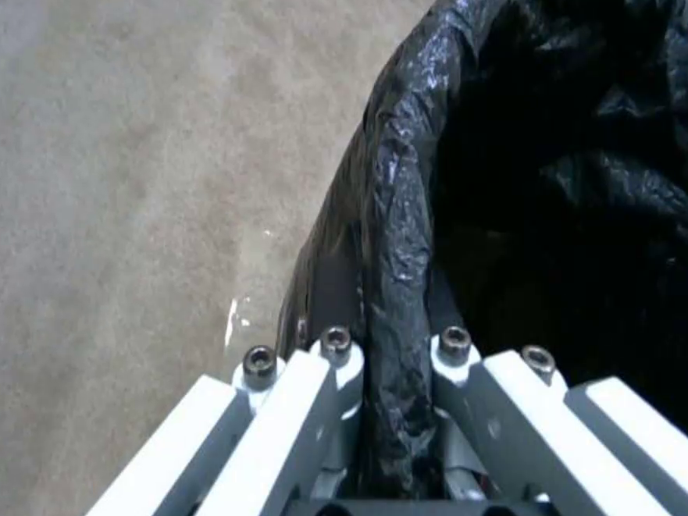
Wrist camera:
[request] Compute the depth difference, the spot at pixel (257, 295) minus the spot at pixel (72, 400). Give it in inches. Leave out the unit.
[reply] 5.5
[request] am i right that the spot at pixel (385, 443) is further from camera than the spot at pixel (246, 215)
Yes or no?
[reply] no
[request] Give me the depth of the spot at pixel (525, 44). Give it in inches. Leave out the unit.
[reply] 6.0
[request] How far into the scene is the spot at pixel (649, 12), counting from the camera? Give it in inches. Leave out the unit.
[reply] 6.2
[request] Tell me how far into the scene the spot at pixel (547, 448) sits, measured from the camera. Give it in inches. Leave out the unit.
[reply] 2.5
